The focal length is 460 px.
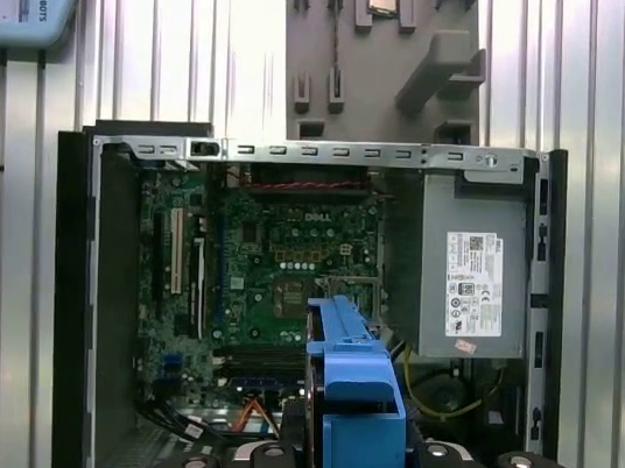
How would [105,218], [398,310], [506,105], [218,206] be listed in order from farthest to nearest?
[506,105], [218,206], [398,310], [105,218]

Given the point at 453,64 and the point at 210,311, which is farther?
the point at 210,311

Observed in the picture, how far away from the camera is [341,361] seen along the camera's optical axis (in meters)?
0.128

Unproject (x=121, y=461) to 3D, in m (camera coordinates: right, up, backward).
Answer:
(-0.163, -0.196, -0.390)

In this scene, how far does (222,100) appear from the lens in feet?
1.628

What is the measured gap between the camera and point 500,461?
0.112m

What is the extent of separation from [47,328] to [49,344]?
0.016m

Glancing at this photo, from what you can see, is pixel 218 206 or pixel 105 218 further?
pixel 218 206

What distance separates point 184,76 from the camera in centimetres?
49.6

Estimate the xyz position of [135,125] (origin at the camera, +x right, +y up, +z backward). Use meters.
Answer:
(-0.132, 0.082, -0.348)

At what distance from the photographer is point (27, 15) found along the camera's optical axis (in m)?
0.462

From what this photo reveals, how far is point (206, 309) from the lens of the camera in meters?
0.410

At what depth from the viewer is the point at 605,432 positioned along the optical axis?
1.656 feet

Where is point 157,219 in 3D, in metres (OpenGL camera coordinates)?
(-0.155, 0.015, -0.467)

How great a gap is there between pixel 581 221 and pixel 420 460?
488 mm

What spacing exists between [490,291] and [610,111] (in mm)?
318

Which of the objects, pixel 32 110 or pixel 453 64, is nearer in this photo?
pixel 453 64

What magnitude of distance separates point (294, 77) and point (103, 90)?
0.204 metres

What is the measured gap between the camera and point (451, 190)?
13.46 inches

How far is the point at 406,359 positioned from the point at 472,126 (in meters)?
0.243

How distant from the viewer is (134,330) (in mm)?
461

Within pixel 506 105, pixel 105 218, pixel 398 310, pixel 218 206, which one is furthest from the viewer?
pixel 506 105

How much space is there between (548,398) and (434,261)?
0.130 m
